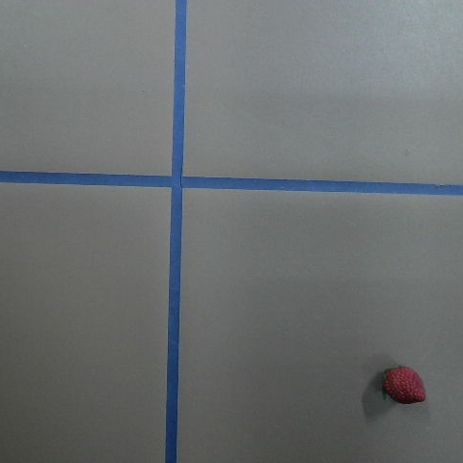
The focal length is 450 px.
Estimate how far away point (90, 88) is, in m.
0.39
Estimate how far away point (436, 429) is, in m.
0.40
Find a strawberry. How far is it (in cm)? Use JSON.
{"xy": [403, 385], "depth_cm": 37.1}
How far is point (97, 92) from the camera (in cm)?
38.9
